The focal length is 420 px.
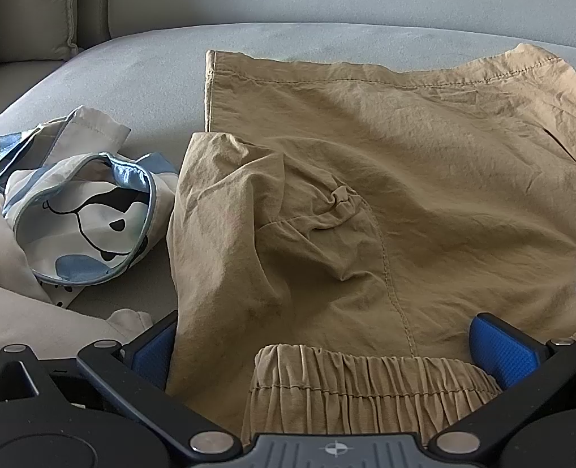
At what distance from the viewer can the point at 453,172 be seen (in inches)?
7.42

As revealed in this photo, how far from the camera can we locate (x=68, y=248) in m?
0.19

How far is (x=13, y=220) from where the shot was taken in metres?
0.18

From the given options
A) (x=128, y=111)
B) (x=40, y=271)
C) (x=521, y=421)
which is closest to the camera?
(x=521, y=421)

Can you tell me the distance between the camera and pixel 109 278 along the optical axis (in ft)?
0.58

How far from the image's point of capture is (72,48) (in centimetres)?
52.5

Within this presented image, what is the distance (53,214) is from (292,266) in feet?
0.44

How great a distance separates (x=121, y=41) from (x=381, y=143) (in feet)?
1.28

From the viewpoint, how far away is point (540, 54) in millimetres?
220

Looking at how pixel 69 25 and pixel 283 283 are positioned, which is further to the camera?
pixel 69 25

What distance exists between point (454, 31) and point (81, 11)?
54.8 cm

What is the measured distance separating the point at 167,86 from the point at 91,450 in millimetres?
312

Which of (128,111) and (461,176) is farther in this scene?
(128,111)

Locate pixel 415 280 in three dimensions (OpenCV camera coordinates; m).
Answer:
(0.048, 0.018, 0.152)

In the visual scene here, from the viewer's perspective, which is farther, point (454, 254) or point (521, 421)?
point (454, 254)

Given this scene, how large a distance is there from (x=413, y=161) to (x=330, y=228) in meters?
0.07

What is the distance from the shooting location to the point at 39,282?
0.563 ft

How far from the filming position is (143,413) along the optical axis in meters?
0.07

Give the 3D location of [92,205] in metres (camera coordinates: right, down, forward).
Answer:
(-0.100, -0.013, 0.197)

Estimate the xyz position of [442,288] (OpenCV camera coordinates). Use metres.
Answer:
(0.057, 0.021, 0.148)

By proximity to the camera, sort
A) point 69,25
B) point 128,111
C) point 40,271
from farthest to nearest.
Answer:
point 69,25, point 128,111, point 40,271

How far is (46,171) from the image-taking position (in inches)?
8.12

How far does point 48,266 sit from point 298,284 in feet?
0.41
